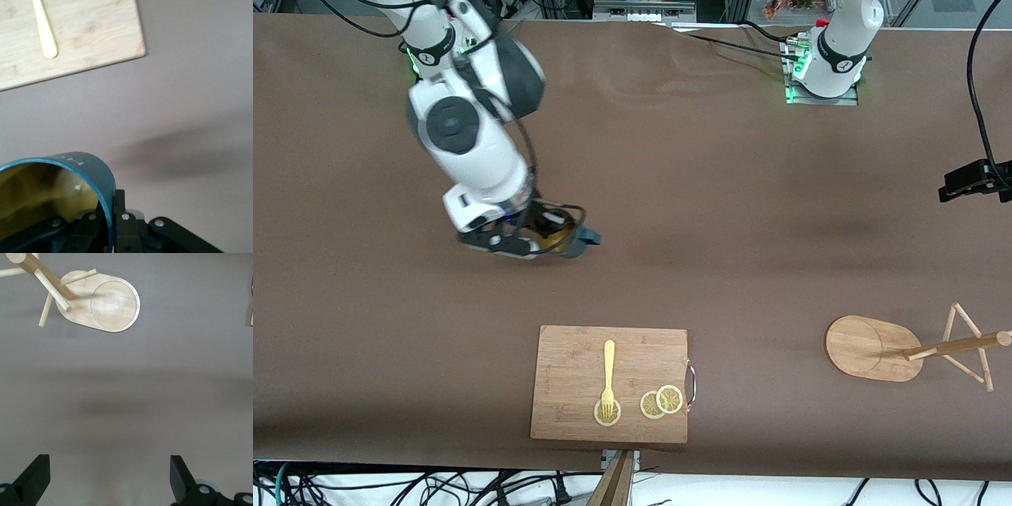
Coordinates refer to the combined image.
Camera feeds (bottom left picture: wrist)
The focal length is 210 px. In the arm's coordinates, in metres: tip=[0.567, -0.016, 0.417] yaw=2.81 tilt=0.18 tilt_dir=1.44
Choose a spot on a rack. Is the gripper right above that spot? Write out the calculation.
Rack: pixel (106, 302)
Spot straight below the gripper: (114, 364)
Offset right in the image ≈ -0.017 m
Offset up in the image ≈ 0.161 m
Image right, in the arm's axes = (cos(yaw), sin(yaw)) = (cos(2.81), sin(2.81)) = (-0.946, 0.326)
Image up, in the arm's axes = (-sin(yaw), cos(yaw)) = (-0.326, -0.946)
Move = offset right · image right + offset up · image up = -0.017 · (-0.946, 0.326) + 0.161 · (-0.326, -0.946) = (-0.036, -0.158) m
Goal = tip + move = (0.567, -0.016) + (-0.036, -0.158) = (0.531, -0.174) m
Distance to move = √((-0.036)² + (-0.158)²) = 0.162 m
Lined up (within 0.02 m)? 0.162 ≥ 0.02, so no
